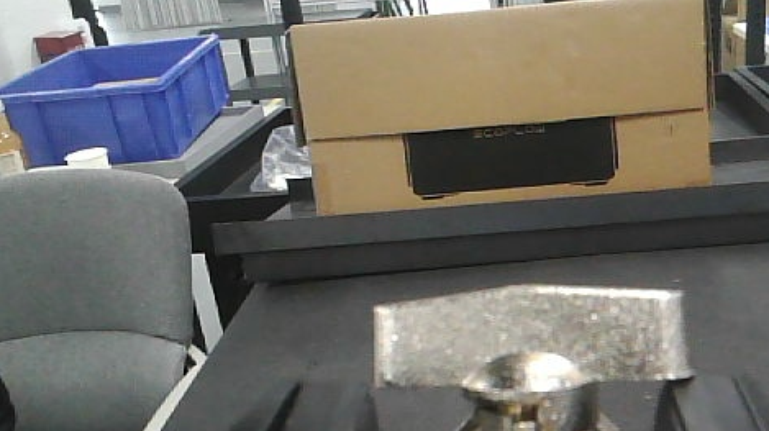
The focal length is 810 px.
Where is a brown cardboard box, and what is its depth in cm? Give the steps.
Location: (504, 97)
Edges: (297, 122), (711, 87)
Apparent size = sqrt((711 - 297)^2 + (122 - 87)^2) = 415 px
Actual size: about 45.8 cm
Distance from the camera = focal length * actual size / apparent size = 810 * 45.8 / 415 = 89.4 cm
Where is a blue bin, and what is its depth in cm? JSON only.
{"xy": [120, 104], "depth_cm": 143.2}
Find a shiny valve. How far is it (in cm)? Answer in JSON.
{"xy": [532, 341], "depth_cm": 10.5}
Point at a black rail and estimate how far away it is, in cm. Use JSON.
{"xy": [653, 208], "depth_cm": 91.1}
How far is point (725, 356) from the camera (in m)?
0.723
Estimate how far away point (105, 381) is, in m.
1.138
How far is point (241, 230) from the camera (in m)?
0.910
